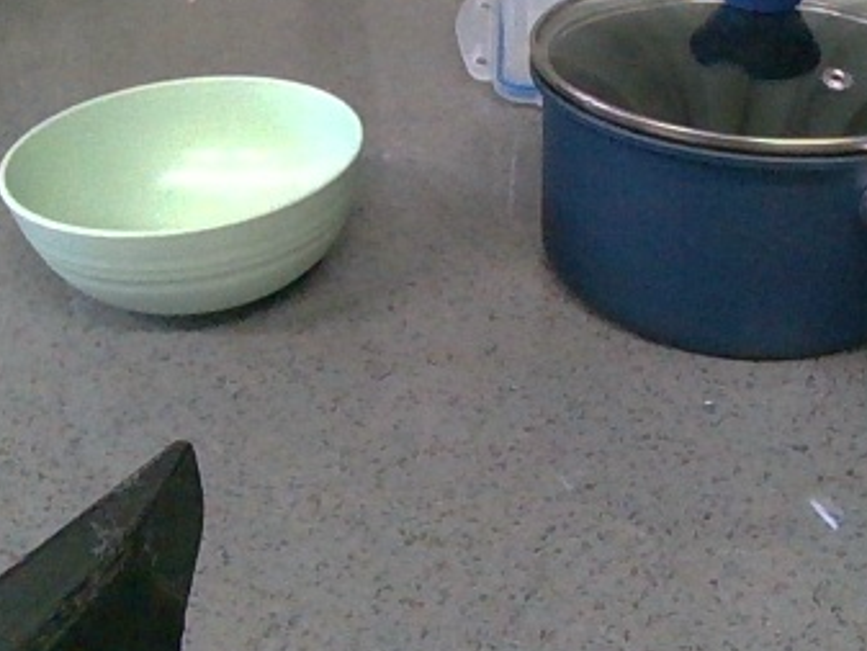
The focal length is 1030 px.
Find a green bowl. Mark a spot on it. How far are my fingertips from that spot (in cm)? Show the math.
Where the fingertips would meet: at (596, 471), depth: about 10.0 cm
Green bowl: at (183, 191), depth: about 43.8 cm
Ahead = object depth - fingertip depth = 43.8 - 10.0 = 33.8 cm
Right of the fingertips: about -15.0 cm
Down from the fingertips: about -4.4 cm
Straight-line distance = sqrt(ahead^2 + right^2 + down^2) = sqrt(33.8^2 + (-15.0)^2 + (-4.4)^2) = 37.2 cm
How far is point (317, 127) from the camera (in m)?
0.426
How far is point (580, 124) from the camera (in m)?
0.345
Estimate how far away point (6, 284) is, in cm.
40.4
